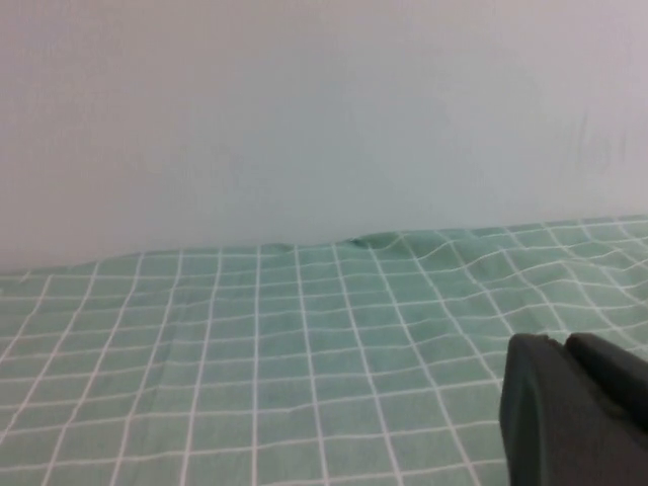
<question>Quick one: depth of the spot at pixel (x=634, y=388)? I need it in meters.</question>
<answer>The depth of the spot at pixel (x=634, y=388) is 0.093 m.</answer>
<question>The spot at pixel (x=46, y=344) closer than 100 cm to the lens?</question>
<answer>yes</answer>
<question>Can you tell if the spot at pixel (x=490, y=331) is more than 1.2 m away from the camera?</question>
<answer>no</answer>
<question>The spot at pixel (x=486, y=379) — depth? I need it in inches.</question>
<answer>The depth of the spot at pixel (x=486, y=379) is 19.9 in.</answer>
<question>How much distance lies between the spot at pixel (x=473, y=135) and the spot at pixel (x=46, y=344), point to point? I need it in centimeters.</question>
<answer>Measured in 3D, the distance from the spot at pixel (x=473, y=135) to the spot at pixel (x=46, y=344) is 52.5 cm.</answer>
